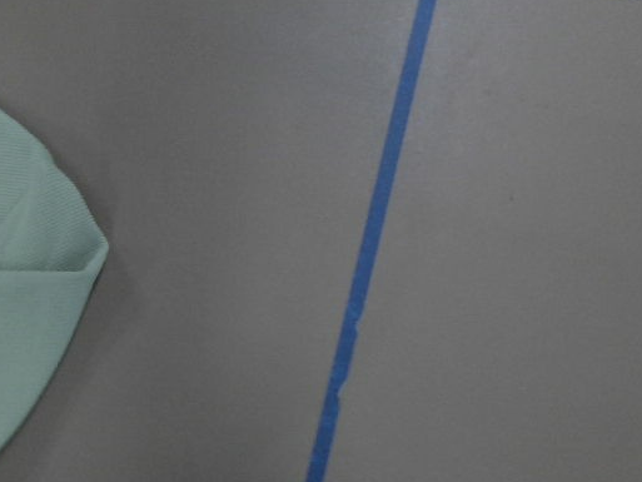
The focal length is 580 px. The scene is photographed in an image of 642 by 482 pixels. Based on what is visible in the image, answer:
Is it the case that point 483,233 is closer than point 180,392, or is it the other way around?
point 180,392

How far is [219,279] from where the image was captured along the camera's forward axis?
1.081ft

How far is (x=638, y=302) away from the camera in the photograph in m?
0.347

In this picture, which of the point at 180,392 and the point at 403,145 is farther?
the point at 403,145

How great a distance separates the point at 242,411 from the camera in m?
0.324

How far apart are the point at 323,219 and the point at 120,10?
0.169 metres

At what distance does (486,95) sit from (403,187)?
7.5 cm

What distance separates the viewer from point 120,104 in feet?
1.095

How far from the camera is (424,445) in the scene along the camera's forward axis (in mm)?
329

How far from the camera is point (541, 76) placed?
1.161 feet

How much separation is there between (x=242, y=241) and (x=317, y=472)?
138 millimetres

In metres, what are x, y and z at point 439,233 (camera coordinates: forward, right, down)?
(0.341, 0.070, -0.004)

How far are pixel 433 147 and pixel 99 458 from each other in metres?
0.261

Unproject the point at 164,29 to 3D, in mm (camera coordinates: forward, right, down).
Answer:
(339, -91, -123)

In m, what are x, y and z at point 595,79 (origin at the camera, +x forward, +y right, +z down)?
(0.356, 0.165, -0.097)

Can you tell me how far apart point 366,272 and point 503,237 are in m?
0.084

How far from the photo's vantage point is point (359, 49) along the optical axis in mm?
347

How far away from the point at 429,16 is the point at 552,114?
94mm

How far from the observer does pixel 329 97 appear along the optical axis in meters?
0.343

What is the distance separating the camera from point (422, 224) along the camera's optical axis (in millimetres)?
341
